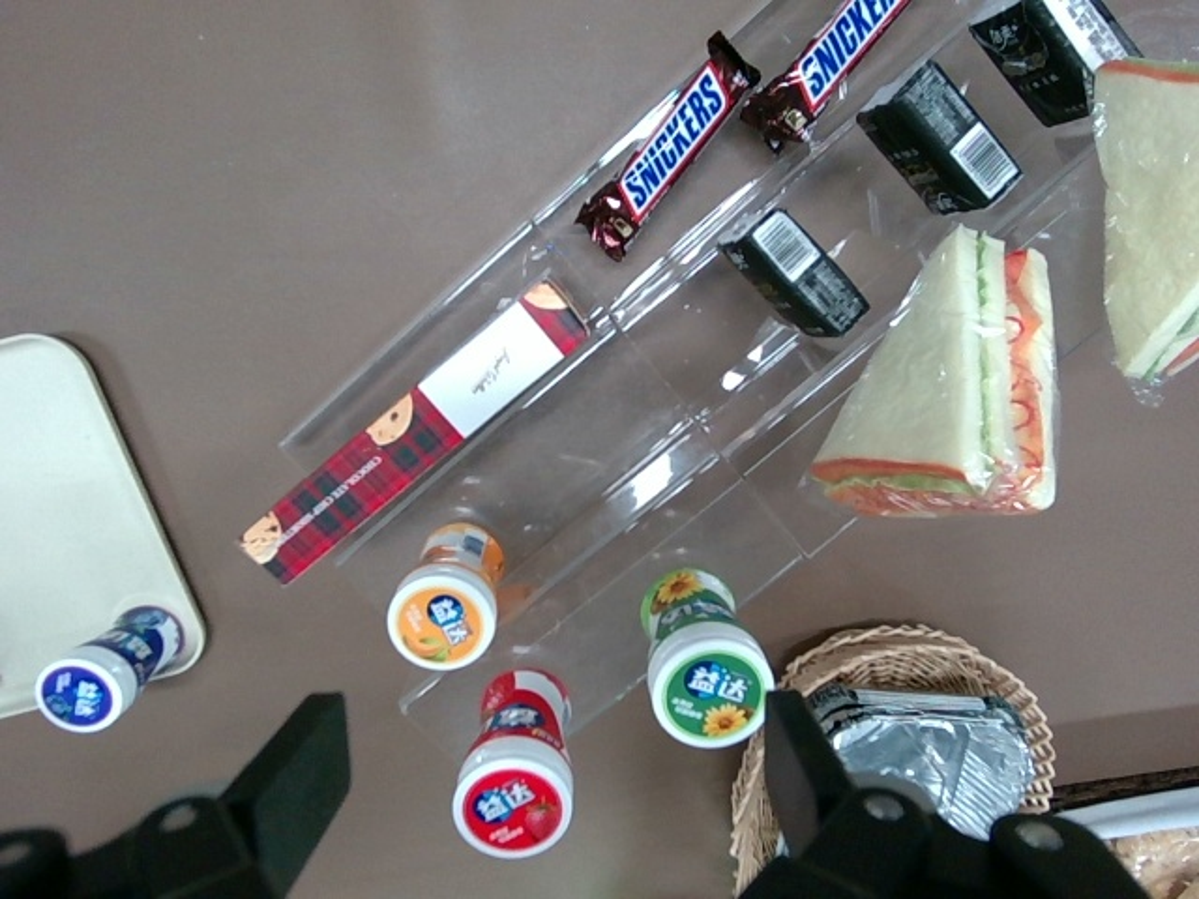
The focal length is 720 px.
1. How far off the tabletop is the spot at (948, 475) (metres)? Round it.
0.25
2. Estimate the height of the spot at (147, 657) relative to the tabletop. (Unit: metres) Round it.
0.05
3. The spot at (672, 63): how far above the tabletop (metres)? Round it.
0.00
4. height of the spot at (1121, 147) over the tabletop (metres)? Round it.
0.17
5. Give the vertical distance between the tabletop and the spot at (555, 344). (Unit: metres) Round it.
0.11
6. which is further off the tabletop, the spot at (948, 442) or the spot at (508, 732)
spot at (948, 442)
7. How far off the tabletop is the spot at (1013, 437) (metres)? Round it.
0.24
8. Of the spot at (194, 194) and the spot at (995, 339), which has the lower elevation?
spot at (194, 194)
